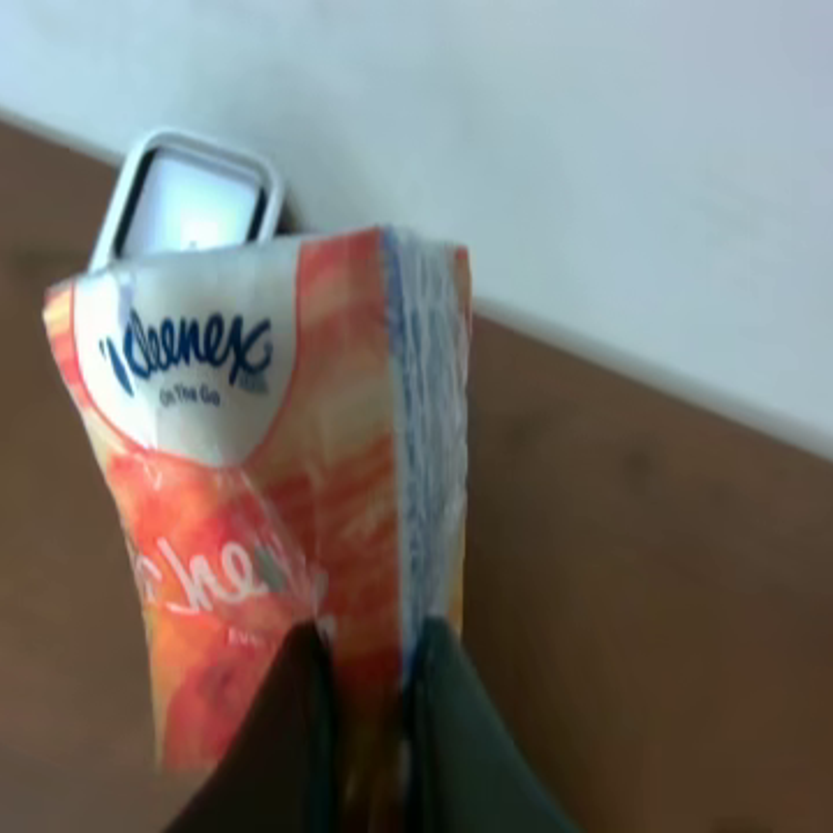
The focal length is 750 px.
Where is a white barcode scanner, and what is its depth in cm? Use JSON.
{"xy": [188, 207], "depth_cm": 41.0}
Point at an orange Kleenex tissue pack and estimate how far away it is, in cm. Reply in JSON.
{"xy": [262, 463], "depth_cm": 8.6}
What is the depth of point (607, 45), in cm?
37.1
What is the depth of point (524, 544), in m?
0.48
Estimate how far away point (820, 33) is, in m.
0.34
